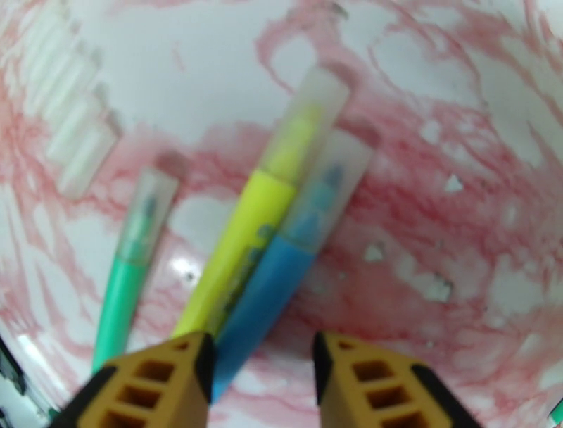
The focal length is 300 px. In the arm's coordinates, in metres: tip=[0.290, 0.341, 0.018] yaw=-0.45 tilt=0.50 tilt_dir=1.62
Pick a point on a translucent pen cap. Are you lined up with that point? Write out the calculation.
Translucent pen cap: at (319, 91)
Going straight down, the gripper lands at: (280, 333)
Error right in the image ≈ 0.014 m
Error up in the image ≈ 0.086 m
Image right, in the arm's axes = (cos(yaw), sin(yaw)) = (cos(-0.45), sin(-0.45)) = (0.900, -0.435)
Image up, in the arm's axes = (-sin(yaw), cos(yaw)) = (0.435, 0.900)
Move = error right × image right + error up × image up = 0.014 × (0.900, -0.435) + 0.086 × (0.435, 0.900) = (0.050, 0.071) m
New position = tip + move = (0.290, 0.341) + (0.050, 0.071) = (0.340, 0.412) m
Distance to move = √(0.050² + 0.071²) = 0.087 m
Lined up (within 0.02 m)? 0.087 ≥ 0.02, so no
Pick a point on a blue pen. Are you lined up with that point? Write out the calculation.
Blue pen: at (271, 282)
Going straight down, the gripper lands at: (280, 333)
Error right in the image ≈ 0.000 m
Error up in the image ≈ 0.025 m
Image right, in the arm's axes = (cos(yaw), sin(yaw)) = (cos(-0.45), sin(-0.45)) = (0.900, -0.435)
Image up, in the arm's axes = (-sin(yaw), cos(yaw)) = (0.435, 0.900)
Move = error right × image right + error up × image up = 0.000 × (0.900, -0.435) + 0.025 × (0.435, 0.900) = (0.011, 0.023) m
New position = tip + move = (0.290, 0.341) + (0.011, 0.023) = (0.301, 0.364) m
Distance to move = √(0.011² + 0.023²) = 0.025 m
Lined up (within 0.02 m)? 0.025 ≥ 0.02, so no
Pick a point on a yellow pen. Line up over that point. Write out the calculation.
Yellow pen: at (243, 243)
Going straight down, the gripper lands at: (280, 333)
Error right in the image ≈ -0.009 m
Error up in the image ≈ 0.037 m
Image right, in the arm's axes = (cos(yaw), sin(yaw)) = (cos(-0.45), sin(-0.45)) = (0.900, -0.435)
Image up, in the arm's axes = (-sin(yaw), cos(yaw)) = (0.435, 0.900)
Move = error right × image right + error up × image up = -0.009 × (0.900, -0.435) + 0.037 × (0.435, 0.900) = (0.008, 0.037) m
New position = tip + move = (0.290, 0.341) + (0.008, 0.037) = (0.298, 0.378) m
Distance to move = √(0.008² + 0.037²) = 0.038 m
Lined up before the move (within 0.02 m)? 0.038 ≥ 0.02, so no
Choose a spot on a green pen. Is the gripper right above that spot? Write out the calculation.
Green pen: at (127, 282)
Going straight down, the gripper lands at: (280, 333)
Error right in the image ≈ -0.058 m
Error up in the image ≈ 0.017 m
Image right, in the arm's axes = (cos(yaw), sin(yaw)) = (cos(-0.45), sin(-0.45)) = (0.900, -0.435)
Image up, in the arm's axes = (-sin(yaw), cos(yaw)) = (0.435, 0.900)
Move = error right × image right + error up × image up = -0.058 × (0.900, -0.435) + 0.017 × (0.435, 0.900) = (-0.045, 0.041) m
New position = tip + move = (0.290, 0.341) + (-0.045, 0.041) = (0.245, 0.382) m
Distance to move = √((-0.045)² + 0.041²) = 0.061 m
Lined up (within 0.02 m)? 0.061 ≥ 0.02, so no
